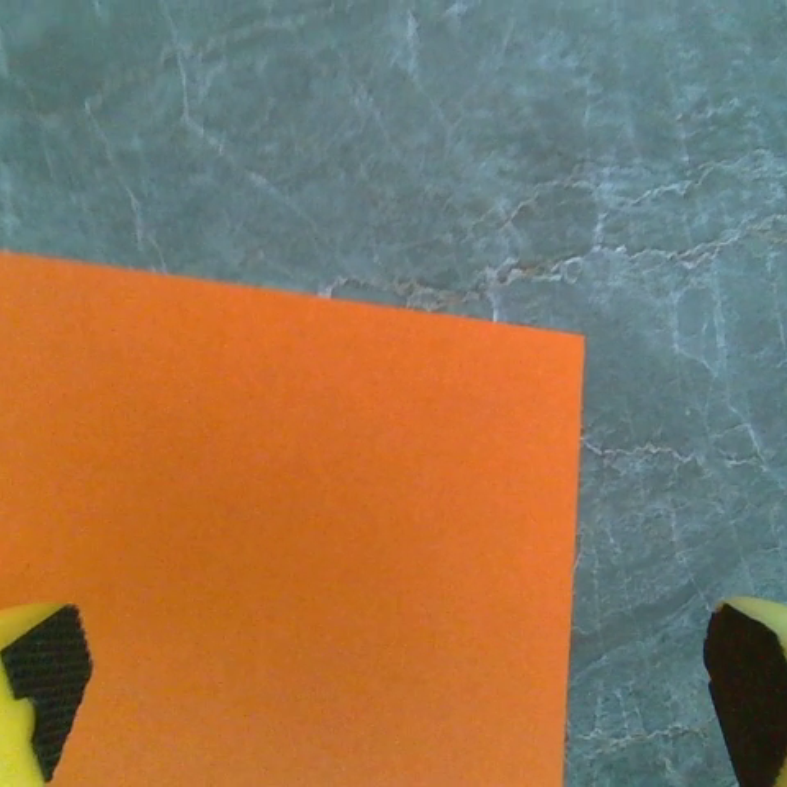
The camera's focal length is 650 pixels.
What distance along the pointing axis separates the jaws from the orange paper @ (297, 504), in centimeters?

Approx. 3.4 centimeters.

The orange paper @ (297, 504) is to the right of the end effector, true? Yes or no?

no

